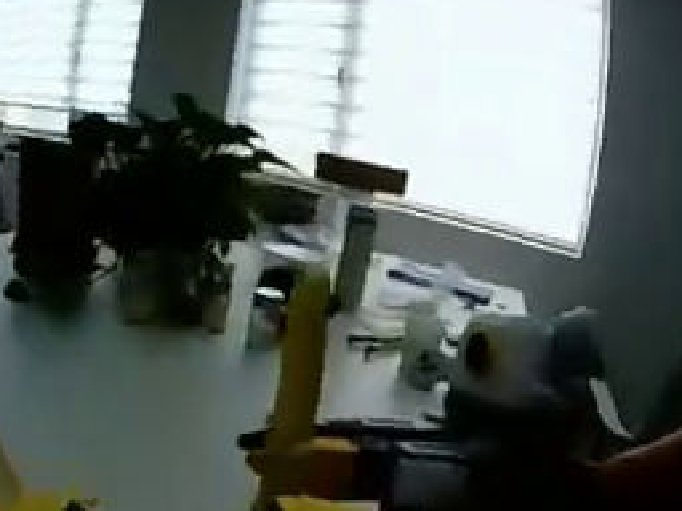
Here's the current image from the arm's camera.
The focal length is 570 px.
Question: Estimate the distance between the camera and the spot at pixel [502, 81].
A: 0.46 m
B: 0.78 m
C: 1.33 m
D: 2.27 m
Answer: D

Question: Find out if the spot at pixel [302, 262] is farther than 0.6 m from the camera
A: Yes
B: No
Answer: A

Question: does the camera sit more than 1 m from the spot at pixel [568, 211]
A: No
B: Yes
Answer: B

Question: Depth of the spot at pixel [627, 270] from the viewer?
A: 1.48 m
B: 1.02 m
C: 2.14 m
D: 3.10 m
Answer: C

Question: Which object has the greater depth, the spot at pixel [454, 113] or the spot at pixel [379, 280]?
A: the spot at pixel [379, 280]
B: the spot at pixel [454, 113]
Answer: B

